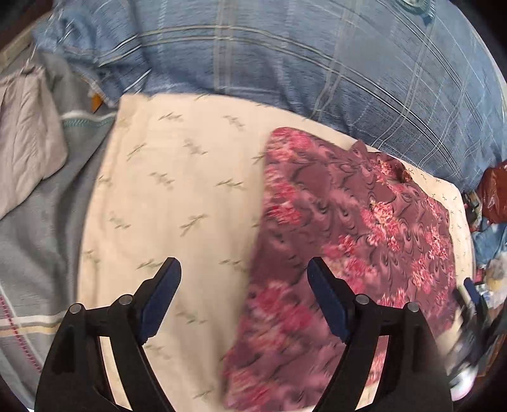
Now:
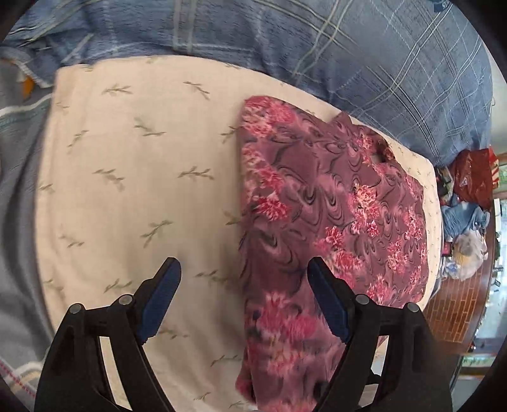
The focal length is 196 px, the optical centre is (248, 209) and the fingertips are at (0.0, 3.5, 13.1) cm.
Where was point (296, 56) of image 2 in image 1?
[314, 94]
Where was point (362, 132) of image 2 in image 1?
[379, 158]
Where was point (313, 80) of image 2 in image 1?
[332, 115]
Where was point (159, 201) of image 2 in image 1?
[198, 201]
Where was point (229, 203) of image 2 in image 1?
[256, 210]
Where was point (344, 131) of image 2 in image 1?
[361, 156]
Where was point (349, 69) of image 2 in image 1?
[361, 101]
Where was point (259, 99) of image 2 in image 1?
[283, 129]
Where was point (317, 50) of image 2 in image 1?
[330, 87]
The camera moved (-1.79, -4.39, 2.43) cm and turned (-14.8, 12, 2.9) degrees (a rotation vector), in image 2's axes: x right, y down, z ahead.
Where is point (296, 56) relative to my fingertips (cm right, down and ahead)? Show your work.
Match in image 1: (314, 94)
Lens distortion: too large to triangulate
Estimated depth ≈ 17.5 cm
Right of the camera ≈ 5.7 cm
Down from the camera ≈ -18.3 cm
From the fingertips = (right, down, depth) - fingertips = (5.7, -18.3, 17.5) - (0.0, 3.5, 13.1) = (5.7, -21.8, 4.4) cm
If I closed now, would that point be between the fingertips? no
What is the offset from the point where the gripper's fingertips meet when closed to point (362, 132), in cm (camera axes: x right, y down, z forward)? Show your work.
Match in image 1: (379, 158)
Lens distortion: too large to triangulate
Estimated depth ≈ 23.8 cm
Right of the camera ≈ 16.9 cm
Down from the camera ≈ -11.4 cm
From the fingertips = (right, down, depth) - fingertips = (16.9, -11.4, 23.8) - (0.0, 3.5, 13.1) = (16.9, -14.9, 10.7) cm
If I closed now, would that point be between the fingertips? no
